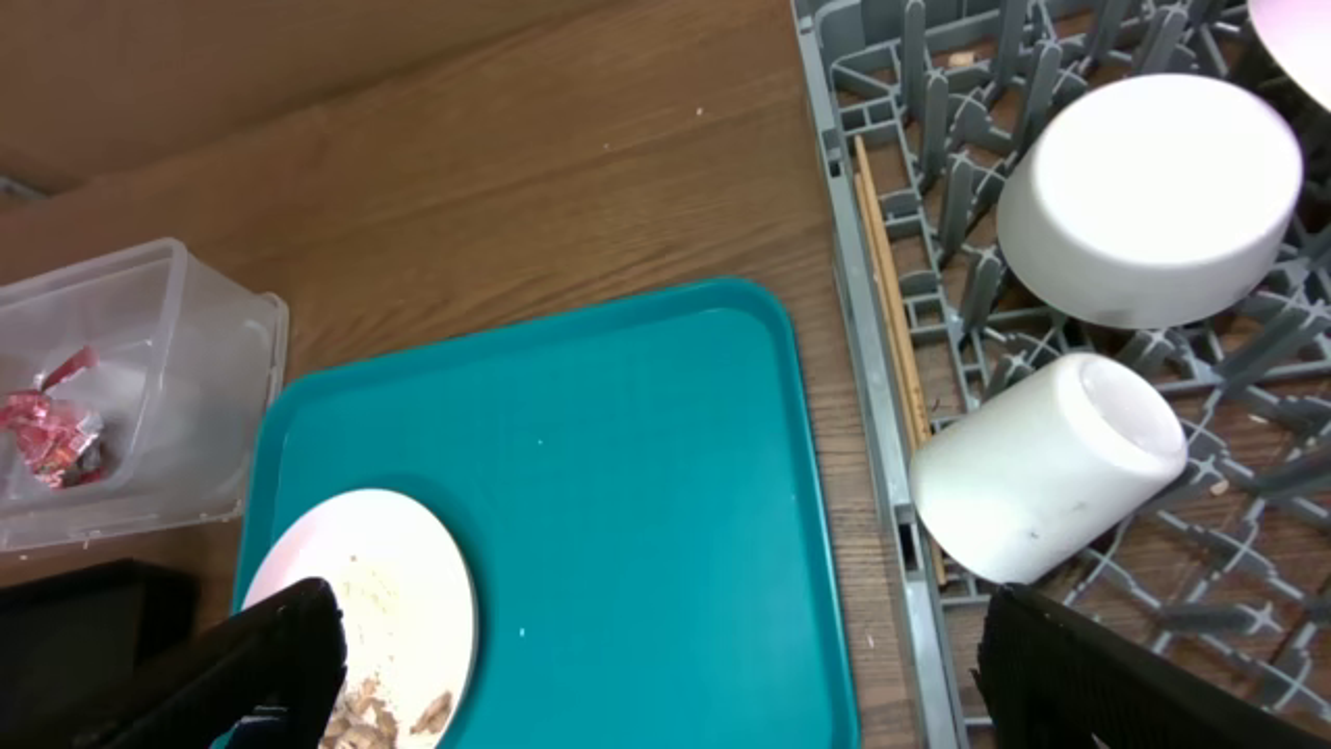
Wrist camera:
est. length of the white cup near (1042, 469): 10.0 cm
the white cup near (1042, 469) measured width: 6.3 cm
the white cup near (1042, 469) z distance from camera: 25.1 cm
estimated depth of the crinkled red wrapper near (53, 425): 57.6 cm
